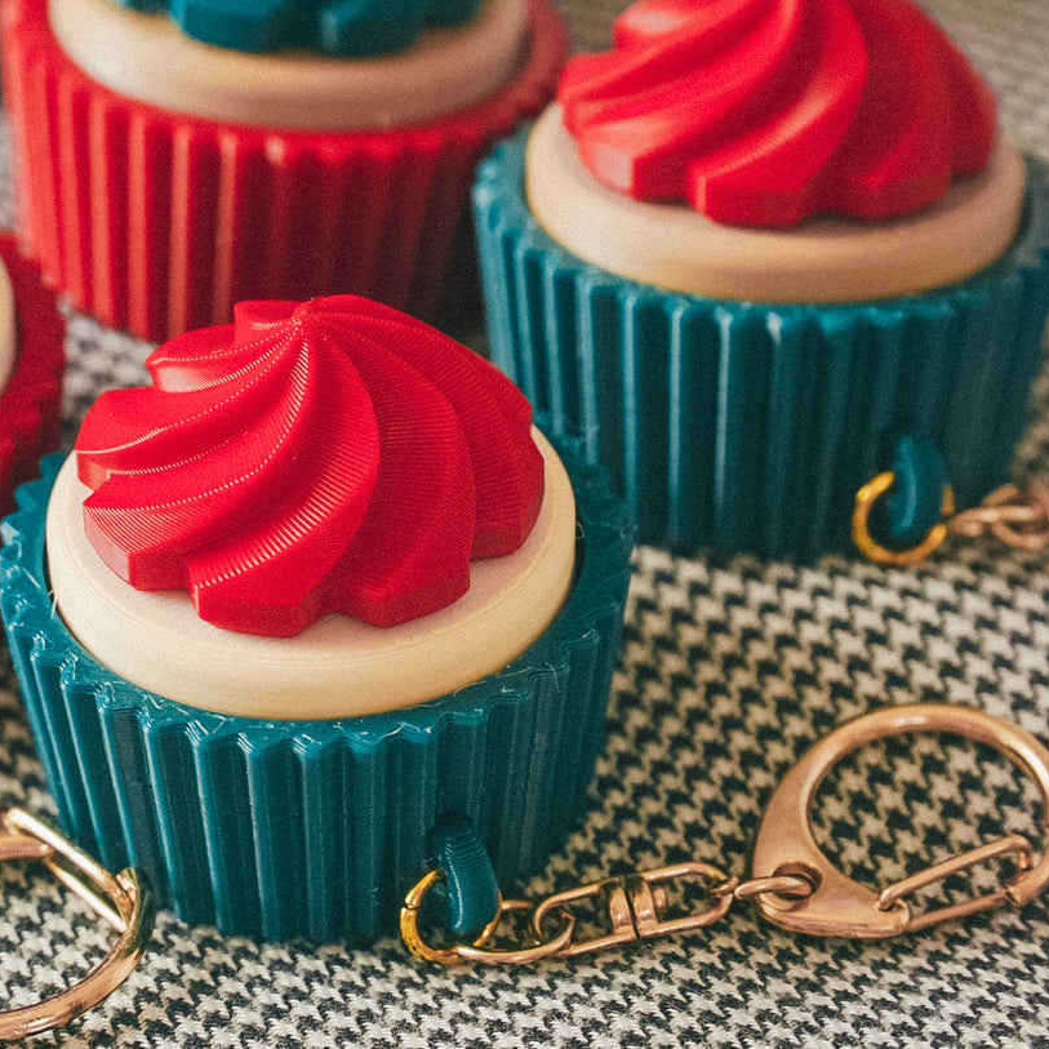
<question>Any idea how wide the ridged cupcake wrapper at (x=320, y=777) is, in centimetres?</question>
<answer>4.9</answer>
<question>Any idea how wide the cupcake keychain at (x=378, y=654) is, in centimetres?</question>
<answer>5.3</answer>
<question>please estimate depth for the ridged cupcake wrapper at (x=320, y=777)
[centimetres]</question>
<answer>22.4</answer>
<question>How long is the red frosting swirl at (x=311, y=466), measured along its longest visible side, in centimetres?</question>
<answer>4.0</answer>
